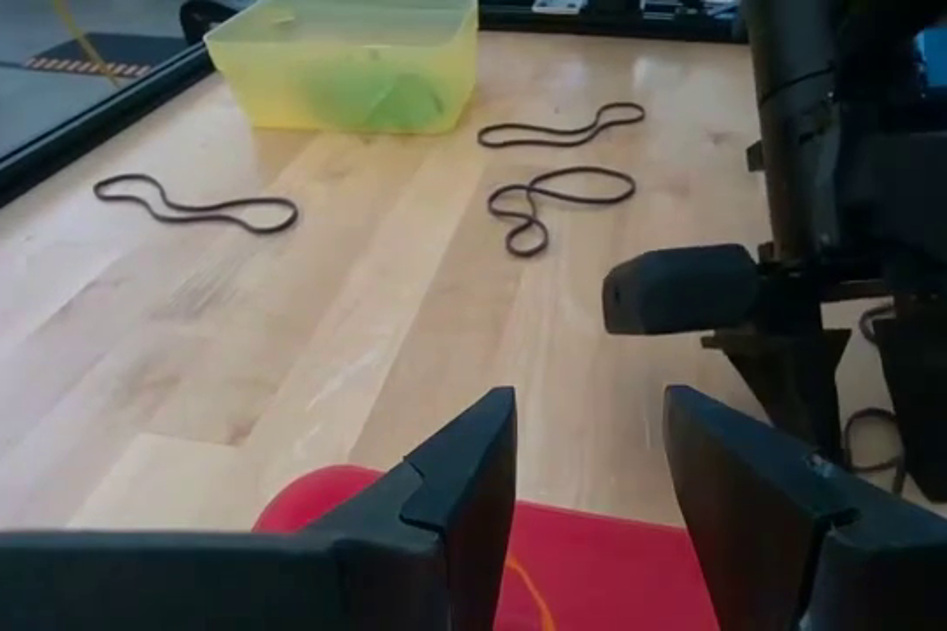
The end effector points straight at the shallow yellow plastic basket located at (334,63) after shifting 155 millimetres to the left and 90 millimetres up.
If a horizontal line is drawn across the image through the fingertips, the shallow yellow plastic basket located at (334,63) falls above it.
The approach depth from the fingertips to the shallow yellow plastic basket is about 343 millimetres.
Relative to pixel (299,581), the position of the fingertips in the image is higher.
